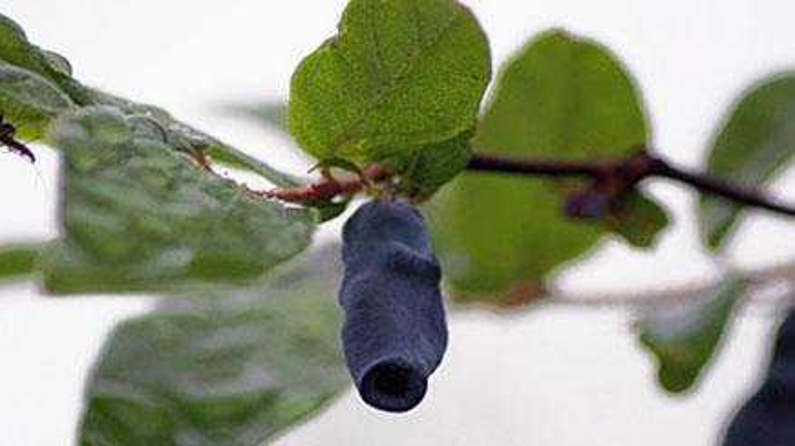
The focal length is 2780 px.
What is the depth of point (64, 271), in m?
0.213
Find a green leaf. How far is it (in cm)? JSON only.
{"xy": [198, 397], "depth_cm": 29.5}
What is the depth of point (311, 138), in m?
0.257
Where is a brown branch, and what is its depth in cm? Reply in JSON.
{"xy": [326, 187], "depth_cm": 25.8}
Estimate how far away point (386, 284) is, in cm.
24.2
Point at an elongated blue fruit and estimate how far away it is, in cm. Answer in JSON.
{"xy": [392, 306], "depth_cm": 23.7}
